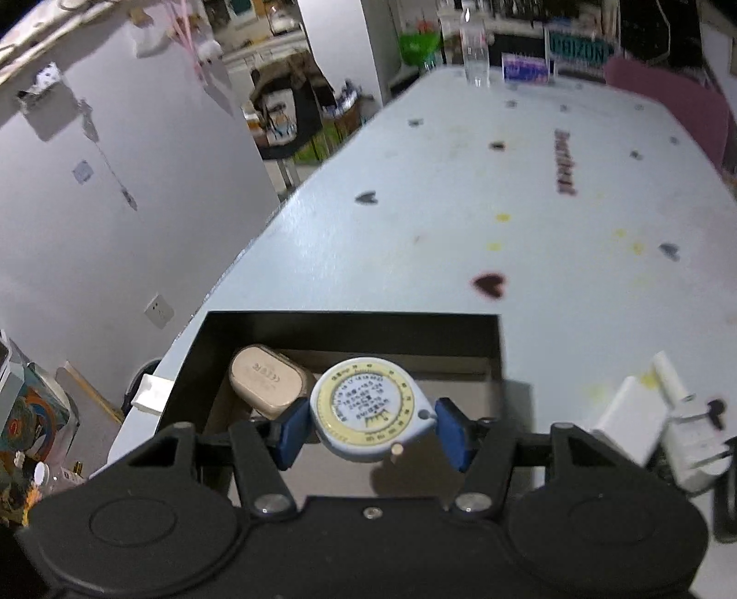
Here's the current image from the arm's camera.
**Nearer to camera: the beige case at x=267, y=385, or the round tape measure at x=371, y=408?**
round tape measure

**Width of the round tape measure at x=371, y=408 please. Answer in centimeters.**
4.4

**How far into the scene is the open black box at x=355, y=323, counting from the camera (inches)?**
8.1

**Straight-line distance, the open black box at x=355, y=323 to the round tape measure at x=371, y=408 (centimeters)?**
8.6

